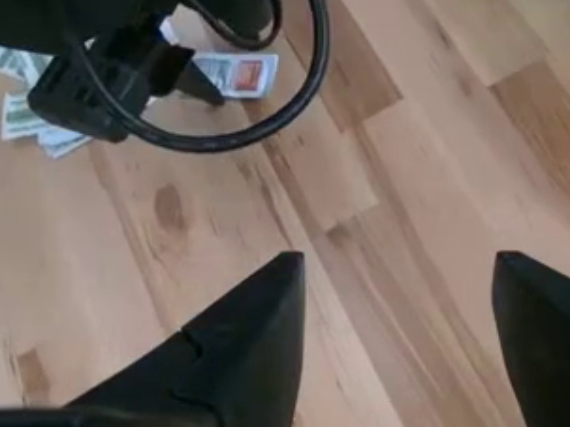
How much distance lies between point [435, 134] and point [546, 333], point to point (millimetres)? 273 mm
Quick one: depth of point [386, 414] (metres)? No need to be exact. 0.30 m
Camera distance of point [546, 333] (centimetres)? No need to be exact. 8 cm
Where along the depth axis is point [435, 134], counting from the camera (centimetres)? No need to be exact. 34 cm
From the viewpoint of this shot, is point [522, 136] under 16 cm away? no
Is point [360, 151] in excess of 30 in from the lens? no
